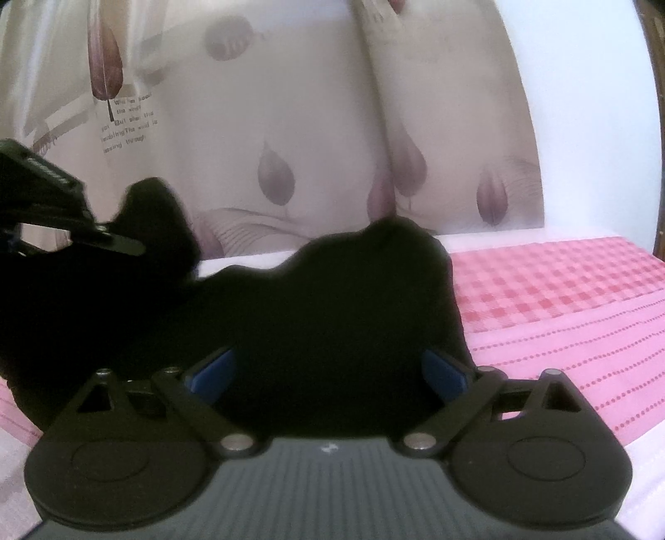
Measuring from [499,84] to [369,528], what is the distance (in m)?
0.47

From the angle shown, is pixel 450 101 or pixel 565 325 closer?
pixel 565 325

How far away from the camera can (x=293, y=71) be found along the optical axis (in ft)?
1.13

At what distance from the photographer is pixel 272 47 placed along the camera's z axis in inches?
12.89

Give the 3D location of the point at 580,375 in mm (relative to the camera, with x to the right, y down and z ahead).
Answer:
(157, 62, 141)

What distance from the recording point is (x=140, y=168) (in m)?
0.39

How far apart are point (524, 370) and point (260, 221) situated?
0.39 m

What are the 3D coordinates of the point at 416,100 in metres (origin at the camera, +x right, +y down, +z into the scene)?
(0.101, -0.213, 0.317)

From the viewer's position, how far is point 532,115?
33.8 centimetres

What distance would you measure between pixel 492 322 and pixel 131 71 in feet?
1.84

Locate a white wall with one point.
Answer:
[582,104]

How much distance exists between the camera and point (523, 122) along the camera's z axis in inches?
13.38

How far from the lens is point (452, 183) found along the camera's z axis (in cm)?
37.8

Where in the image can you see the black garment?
[333,299]

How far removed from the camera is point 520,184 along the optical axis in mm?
386

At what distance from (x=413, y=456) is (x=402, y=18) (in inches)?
17.09

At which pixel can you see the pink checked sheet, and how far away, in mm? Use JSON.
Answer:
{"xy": [561, 291], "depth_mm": 232}

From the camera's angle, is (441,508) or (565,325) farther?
(565,325)

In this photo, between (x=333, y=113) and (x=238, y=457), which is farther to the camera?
(x=333, y=113)

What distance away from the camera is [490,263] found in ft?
1.03
